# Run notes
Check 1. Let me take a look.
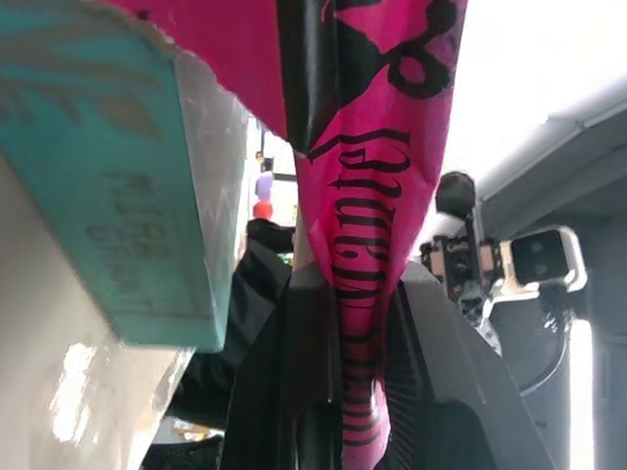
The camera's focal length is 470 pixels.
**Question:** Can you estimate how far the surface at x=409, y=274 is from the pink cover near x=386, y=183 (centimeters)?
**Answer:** 2.2 cm

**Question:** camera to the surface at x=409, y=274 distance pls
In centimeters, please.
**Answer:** 8.0 cm

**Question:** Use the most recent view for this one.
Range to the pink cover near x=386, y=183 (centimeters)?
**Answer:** 6.4 cm

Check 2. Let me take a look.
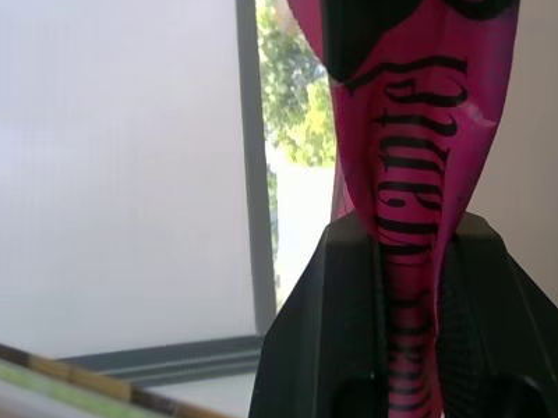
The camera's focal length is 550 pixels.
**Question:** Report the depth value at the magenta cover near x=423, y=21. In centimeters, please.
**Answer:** 5.6 cm

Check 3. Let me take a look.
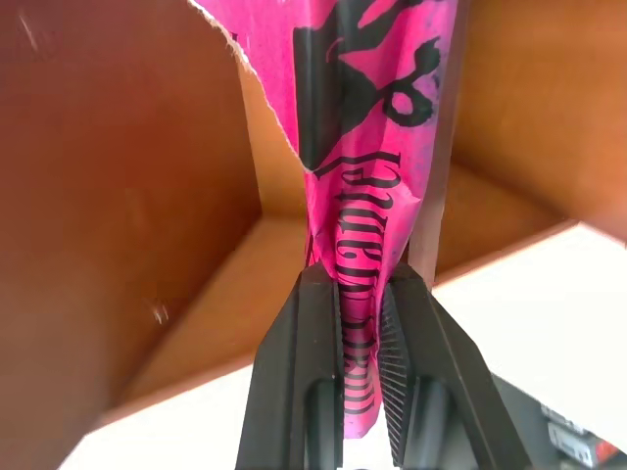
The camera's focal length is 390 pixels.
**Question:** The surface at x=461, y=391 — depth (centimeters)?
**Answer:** 6.0 cm

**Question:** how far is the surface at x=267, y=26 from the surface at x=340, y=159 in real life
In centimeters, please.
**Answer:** 2.4 cm

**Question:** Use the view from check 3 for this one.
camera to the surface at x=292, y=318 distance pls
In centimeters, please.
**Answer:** 7.1 cm

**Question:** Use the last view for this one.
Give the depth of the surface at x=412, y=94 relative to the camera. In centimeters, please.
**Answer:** 6.1 cm

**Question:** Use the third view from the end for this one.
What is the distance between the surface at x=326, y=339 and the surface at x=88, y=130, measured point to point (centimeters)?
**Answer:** 6.0 cm

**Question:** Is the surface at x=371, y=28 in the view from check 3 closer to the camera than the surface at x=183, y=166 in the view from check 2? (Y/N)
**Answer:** Y

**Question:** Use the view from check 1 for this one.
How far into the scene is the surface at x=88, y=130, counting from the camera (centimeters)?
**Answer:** 8.8 cm

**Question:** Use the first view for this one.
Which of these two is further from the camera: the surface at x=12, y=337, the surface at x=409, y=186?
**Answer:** The surface at x=12, y=337

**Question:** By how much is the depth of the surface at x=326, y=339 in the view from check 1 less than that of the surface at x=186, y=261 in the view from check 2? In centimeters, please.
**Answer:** 69.7 cm

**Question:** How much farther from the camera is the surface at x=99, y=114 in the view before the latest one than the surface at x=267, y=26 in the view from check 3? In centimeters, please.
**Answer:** 67.7 cm

